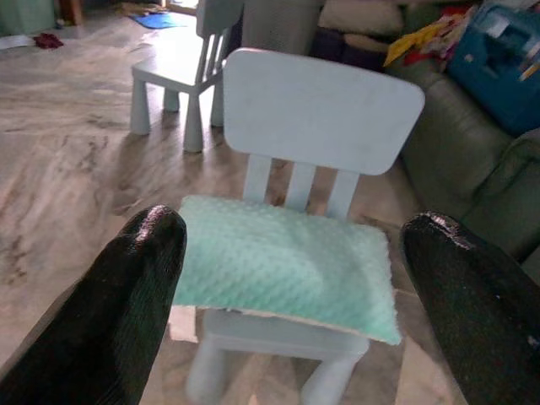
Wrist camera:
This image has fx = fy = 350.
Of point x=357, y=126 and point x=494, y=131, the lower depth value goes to point x=357, y=126.
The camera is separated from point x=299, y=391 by 81.5 cm.
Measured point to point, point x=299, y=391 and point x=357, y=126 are 62.0 cm apart.
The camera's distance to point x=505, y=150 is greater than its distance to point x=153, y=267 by 84.6 cm.
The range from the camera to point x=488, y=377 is 6.8 cm.
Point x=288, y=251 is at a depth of 60.6 cm.
